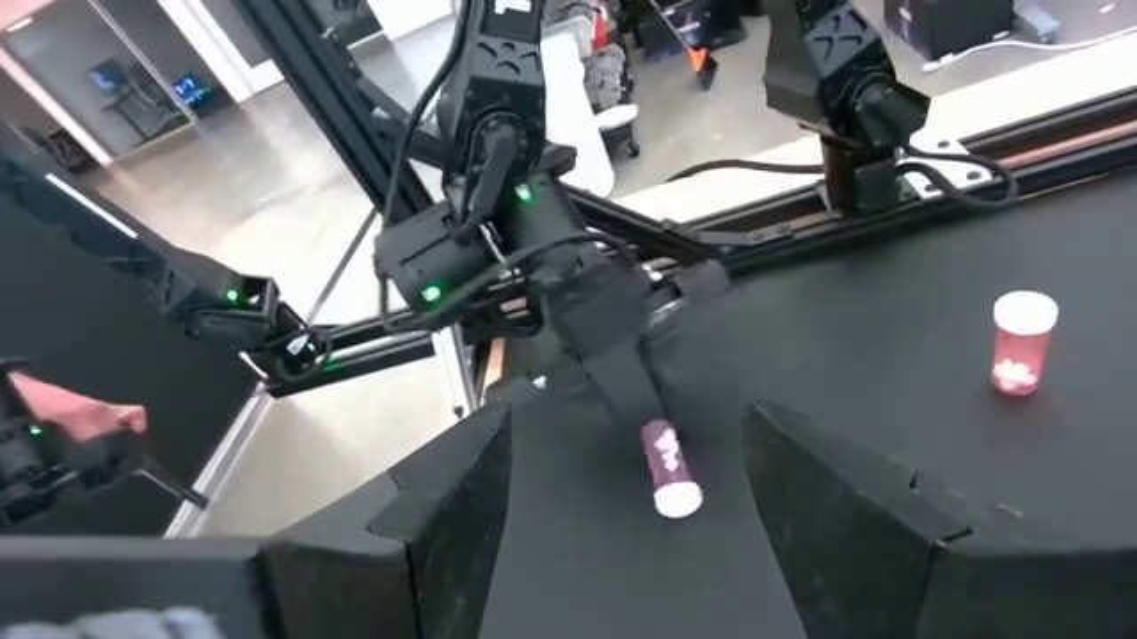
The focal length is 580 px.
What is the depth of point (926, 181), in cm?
45.6
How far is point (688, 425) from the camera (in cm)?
41.0
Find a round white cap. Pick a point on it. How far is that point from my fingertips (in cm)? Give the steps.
Where the fingertips would meet: at (627, 422), depth: about 10.9 cm
Round white cap: at (677, 496), depth: about 35.8 cm
Forward = object depth - fingertip depth = 35.8 - 10.9 = 24.9 cm
Right of the fingertips: about 5.6 cm
Down from the fingertips: about 8.9 cm
Total distance = sqrt(forward^2 + right^2 + down^2) = sqrt(24.9^2 + 5.6^2 + 8.9^2) = 27.0 cm
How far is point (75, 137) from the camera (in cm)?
463.8
